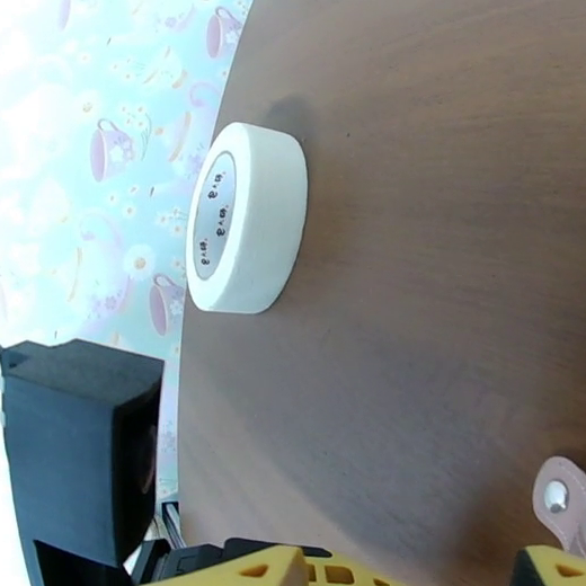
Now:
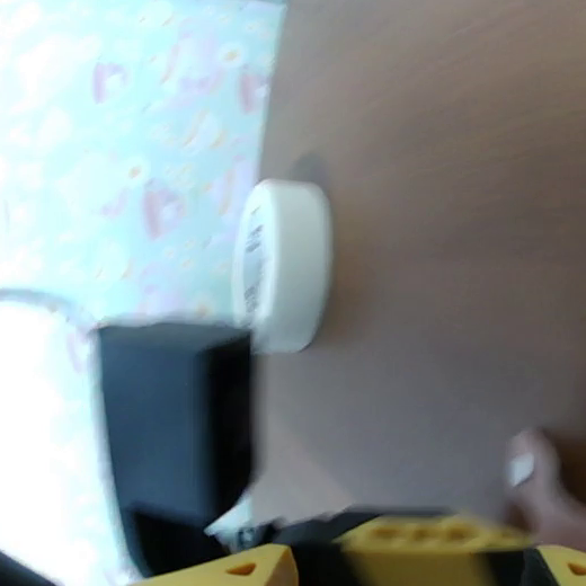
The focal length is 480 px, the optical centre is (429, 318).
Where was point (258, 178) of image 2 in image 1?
[218, 125]
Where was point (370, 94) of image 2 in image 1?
[378, 38]
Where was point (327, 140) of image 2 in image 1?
[314, 85]
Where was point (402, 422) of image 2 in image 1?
[389, 404]
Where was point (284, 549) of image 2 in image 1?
on the gripper
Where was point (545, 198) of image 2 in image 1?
out of view
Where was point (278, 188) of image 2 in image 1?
[254, 130]
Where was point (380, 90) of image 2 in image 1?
[392, 35]
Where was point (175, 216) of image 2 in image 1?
[123, 159]
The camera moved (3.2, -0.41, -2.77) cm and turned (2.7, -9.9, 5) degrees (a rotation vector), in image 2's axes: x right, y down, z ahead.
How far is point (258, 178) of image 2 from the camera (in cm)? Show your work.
Same point in image 1: (218, 125)
Lens distortion: too large to triangulate
Estimated depth ≈ 44.1 cm
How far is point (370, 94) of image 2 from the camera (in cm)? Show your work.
Same point in image 1: (378, 38)
Lens distortion: too large to triangulate
Estimated depth ≈ 24.3 cm
